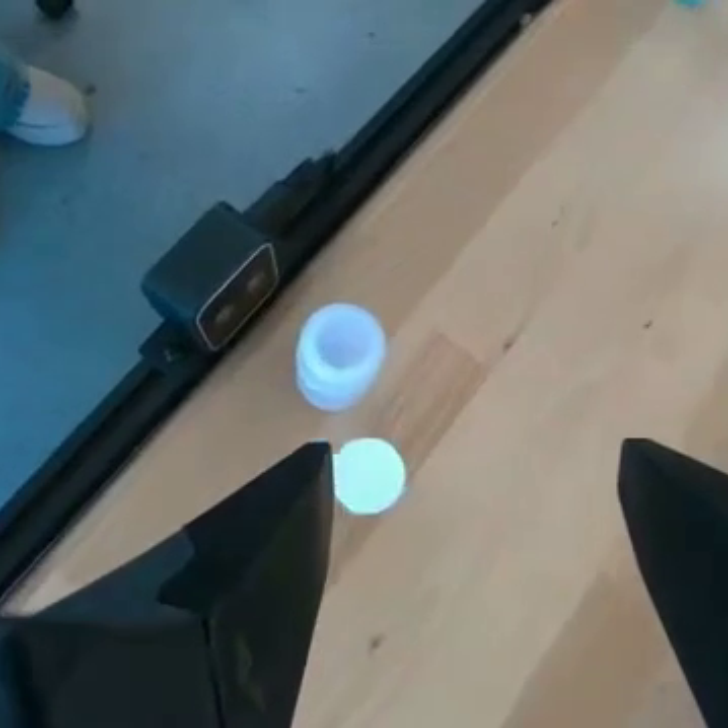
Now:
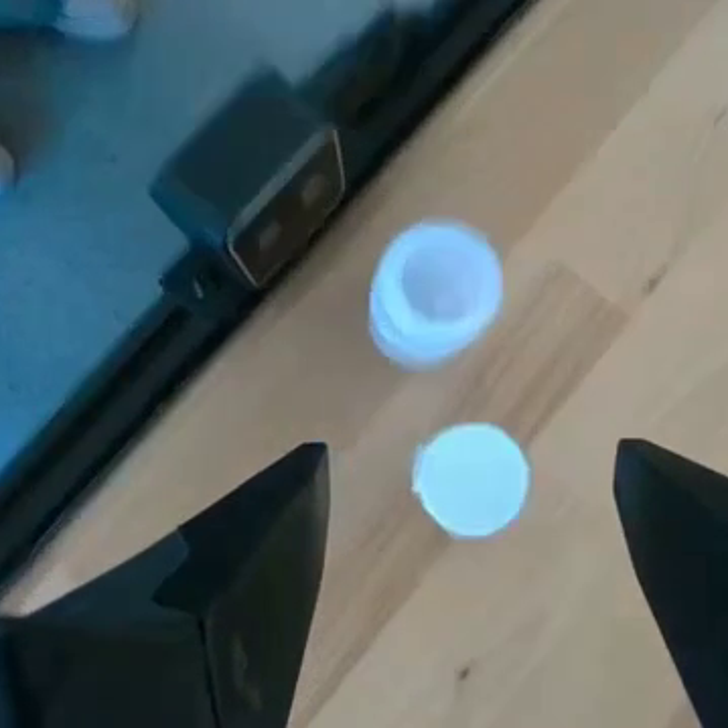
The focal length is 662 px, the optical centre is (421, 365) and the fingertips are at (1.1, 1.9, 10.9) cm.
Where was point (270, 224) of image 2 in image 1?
[225, 304]
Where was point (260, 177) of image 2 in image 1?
[221, 273]
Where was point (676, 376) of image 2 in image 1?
[528, 410]
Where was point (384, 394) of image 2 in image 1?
[309, 430]
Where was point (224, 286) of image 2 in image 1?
[188, 353]
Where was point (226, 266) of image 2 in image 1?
[192, 336]
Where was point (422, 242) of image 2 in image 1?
[332, 315]
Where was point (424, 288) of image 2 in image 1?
[334, 348]
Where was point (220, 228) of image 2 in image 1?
[191, 309]
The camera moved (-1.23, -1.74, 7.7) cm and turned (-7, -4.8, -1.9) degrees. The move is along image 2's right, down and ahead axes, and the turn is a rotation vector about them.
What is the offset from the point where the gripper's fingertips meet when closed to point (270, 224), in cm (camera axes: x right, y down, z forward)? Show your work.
Same point in image 1: (225, 304)
Lens distortion: small
Corrected for the turn = (225, 304) rotated by (7, 4.8, 1.9) degrees = (284, 218)
Parallax in x = 284 - 270 = 14 px
Pixels from centre = 284 - 421 = -137 px
Depth = (focal length × move right - pixels from centre × move ahead) / parallax = (662 × (-1.23) - (-137) × 7.7) / 14 = (-814.26 - (-1054.9)) / 14 = 240.64 / 14 = 17.2 cm
Right of the camera = (x - centre x) × depth / focal length = (270 - 421) × 17.2 / 662 = -3.9 cm
Down from the camera = (y - centre y) × depth / focal length = (224 - 365) × 17.2 / 662 = -3.7 cm
From the fingertips = (right, down, depth) - fingertips = (-3.9, -3.7, 17.2) - (1.1, 1.9, 10.9) = (-5.0, -5.6, 6.3) cm
Would the fingertips close on that exact spot? no
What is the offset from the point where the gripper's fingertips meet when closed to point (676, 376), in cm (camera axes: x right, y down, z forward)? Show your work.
Same point in image 1: (528, 410)
Lens distortion: small
Corrected for the turn = (528, 410) rotated by (7, 4.8, 1.9) degrees = (585, 334)
Parallax in x = 585 - 676 = -91 px
Pixels from centre = 585 - 421 = 164 px
Depth = (focal length × move right - pixels from centre × move ahead) / parallax = (662 × (-1.23) - 164 × 7.7) / (-91) = (-814.26 - 1262.8) / (-91) = -2077.06 / (-91) = 22.8 cm
Right of the camera = (x - centre x) × depth / focal length = (676 - 421) × 22.8 / 662 = 8.8 cm
Down from the camera = (y - centre y) × depth / focal length = (376 - 365) × 22.8 / 662 = 0.4 cm
From the fingertips = (right, down, depth) - fingertips = (8.8, 0.4, 22.8) - (1.1, 1.9, 10.9) = (7.7, -1.5, 11.9) cm
Would the fingertips close on that exact spot? no
